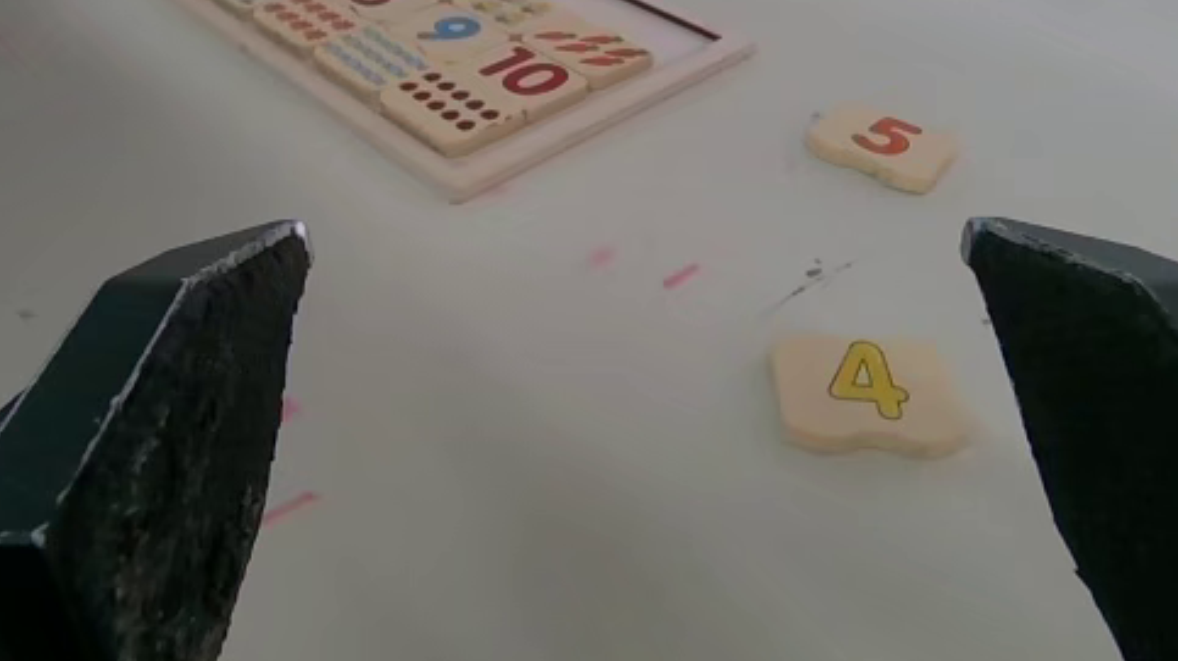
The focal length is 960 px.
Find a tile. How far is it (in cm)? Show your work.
Location: (852, 393)
Edges: (777, 393), (958, 399)
Size in the image = sqrt((958 - 777)**2 + (399 - 393)**2) = 181 px
True size ~ 3.7 cm
Depth = focal length * true size / size in the image = 960 * 3.7 / 181 = 19.6 cm
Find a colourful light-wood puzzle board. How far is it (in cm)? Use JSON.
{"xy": [474, 57], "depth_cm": 29.4}
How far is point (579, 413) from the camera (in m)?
0.189
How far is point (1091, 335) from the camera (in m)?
0.080
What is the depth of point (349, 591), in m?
0.156
